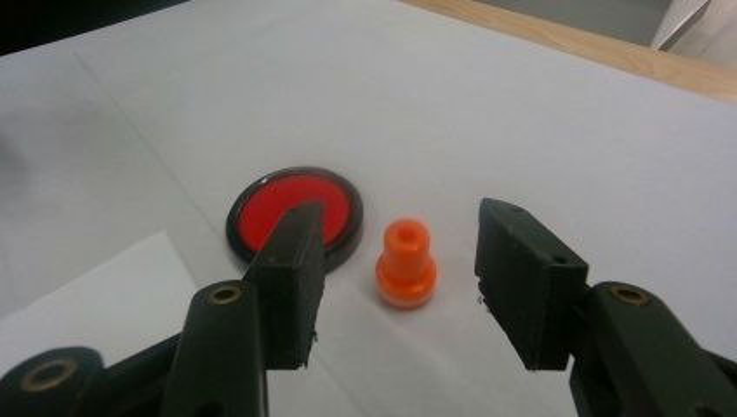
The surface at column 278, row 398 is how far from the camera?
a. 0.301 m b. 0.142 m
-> b
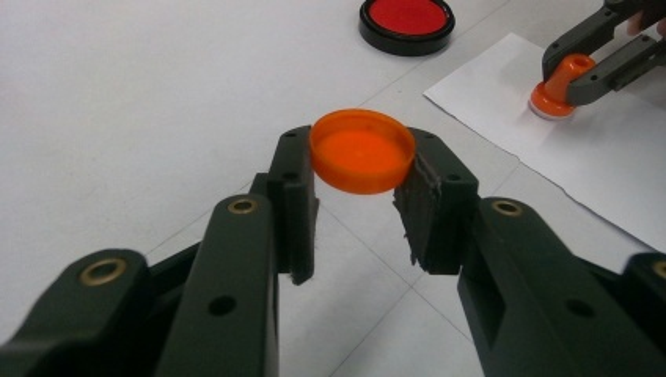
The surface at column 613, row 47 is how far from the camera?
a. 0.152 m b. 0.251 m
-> b
